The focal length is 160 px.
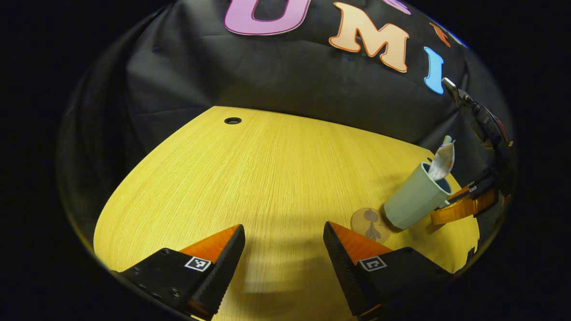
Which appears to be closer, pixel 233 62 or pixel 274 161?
pixel 274 161

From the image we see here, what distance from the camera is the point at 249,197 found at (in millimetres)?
230

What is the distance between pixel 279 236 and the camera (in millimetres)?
185

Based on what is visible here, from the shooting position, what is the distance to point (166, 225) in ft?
0.498

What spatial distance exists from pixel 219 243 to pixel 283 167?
22.0 centimetres

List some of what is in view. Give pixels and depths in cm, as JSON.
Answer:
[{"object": "cup", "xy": [416, 198], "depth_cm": 16.1}, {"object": "desktop", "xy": [266, 178], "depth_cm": 27.3}]

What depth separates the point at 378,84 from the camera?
0.432 m

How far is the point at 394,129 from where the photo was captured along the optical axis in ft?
1.826

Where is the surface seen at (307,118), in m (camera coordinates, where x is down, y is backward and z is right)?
(-0.180, -0.559, 0.082)

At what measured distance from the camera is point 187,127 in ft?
1.227

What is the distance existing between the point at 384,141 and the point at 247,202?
0.579 m

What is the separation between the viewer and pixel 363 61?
1.253 feet

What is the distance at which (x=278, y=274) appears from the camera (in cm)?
13.8

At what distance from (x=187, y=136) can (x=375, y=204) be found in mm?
470

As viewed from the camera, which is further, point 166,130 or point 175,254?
point 166,130

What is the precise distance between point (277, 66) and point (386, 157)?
49.3 centimetres

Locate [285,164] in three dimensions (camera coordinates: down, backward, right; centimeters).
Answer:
(1.0, -31.3, 0.0)

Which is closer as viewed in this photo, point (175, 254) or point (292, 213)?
point (175, 254)
